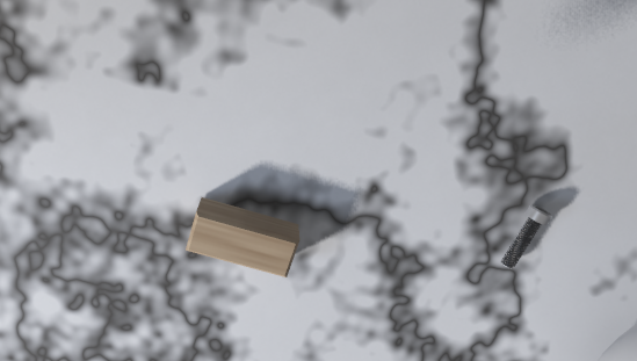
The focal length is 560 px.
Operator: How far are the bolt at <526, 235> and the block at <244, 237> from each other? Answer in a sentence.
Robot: They're about 0.113 m apart.
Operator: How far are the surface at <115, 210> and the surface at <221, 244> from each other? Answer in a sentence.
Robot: They're about 0.048 m apart.
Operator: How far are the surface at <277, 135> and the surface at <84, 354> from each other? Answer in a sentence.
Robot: They're about 0.134 m apart.
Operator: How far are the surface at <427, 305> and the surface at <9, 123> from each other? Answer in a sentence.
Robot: They're about 0.188 m apart.
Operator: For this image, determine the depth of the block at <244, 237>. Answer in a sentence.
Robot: The block at <244, 237> sits about 0.212 m away.
